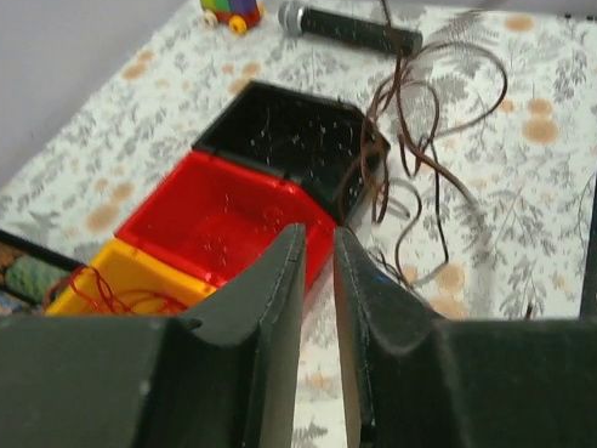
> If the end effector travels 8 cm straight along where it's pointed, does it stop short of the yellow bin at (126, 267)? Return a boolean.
True
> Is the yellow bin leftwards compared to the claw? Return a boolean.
True
